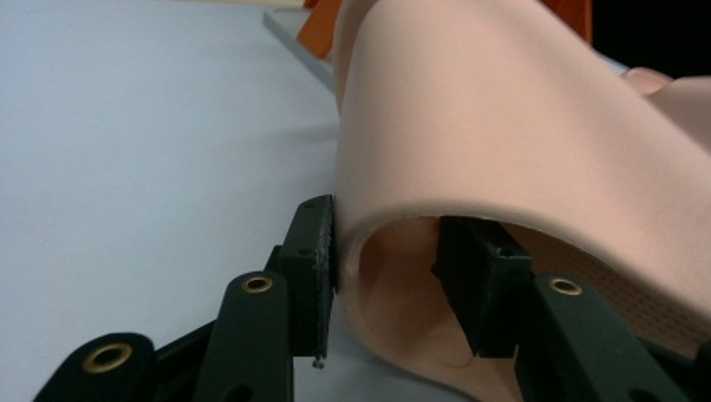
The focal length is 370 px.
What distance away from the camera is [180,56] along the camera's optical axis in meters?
0.265

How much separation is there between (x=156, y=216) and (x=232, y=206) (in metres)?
0.032

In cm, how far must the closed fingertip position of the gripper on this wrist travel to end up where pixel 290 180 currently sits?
9.3

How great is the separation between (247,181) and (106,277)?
2.93 inches

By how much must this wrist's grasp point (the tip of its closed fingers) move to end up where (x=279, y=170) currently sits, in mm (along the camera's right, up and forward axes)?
(-51, 24, 84)

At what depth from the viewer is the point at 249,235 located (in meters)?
0.162

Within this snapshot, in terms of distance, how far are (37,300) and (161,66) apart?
181 mm

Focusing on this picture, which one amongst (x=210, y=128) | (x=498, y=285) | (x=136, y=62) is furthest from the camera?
(x=136, y=62)

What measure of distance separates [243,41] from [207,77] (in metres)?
0.076

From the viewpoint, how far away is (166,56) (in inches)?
10.27

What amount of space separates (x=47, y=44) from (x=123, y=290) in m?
0.210

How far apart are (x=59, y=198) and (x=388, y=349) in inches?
5.97

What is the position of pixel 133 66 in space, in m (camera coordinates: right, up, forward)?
(-0.149, 0.091, 0.242)

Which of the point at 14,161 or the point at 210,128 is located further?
the point at 210,128

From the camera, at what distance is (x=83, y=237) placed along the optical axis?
143mm

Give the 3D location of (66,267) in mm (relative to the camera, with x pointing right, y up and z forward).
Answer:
(-107, -24, 133)

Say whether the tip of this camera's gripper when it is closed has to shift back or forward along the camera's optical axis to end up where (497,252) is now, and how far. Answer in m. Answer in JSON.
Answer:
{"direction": "back", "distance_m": 0.043}

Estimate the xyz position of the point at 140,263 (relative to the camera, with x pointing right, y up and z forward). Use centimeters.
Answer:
(-8.4, -2.4, 14.1)

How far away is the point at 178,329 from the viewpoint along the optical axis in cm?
12.6

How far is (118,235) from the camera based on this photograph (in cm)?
14.8

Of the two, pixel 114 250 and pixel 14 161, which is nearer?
pixel 114 250

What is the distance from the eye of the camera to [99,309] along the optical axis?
12.5 centimetres

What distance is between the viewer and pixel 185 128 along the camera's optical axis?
207 millimetres

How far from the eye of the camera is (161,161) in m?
0.183

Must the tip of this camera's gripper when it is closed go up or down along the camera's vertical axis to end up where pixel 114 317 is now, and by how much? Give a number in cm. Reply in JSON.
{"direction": "down", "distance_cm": 3.3}

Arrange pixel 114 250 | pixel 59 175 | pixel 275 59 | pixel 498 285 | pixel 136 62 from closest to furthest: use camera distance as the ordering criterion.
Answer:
pixel 498 285, pixel 114 250, pixel 59 175, pixel 136 62, pixel 275 59
